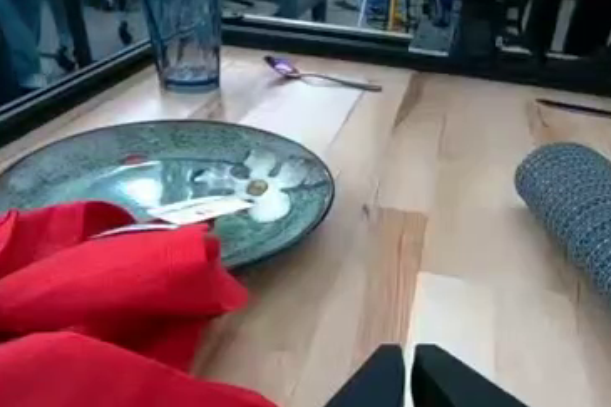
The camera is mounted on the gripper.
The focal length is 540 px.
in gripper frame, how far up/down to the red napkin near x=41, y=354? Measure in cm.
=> down: 3.6 centimeters
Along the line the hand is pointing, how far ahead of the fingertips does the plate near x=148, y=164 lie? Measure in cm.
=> 27.5 centimeters
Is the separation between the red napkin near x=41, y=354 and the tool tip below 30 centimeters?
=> yep
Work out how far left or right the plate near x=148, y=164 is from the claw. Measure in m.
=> left: 0.155 meters
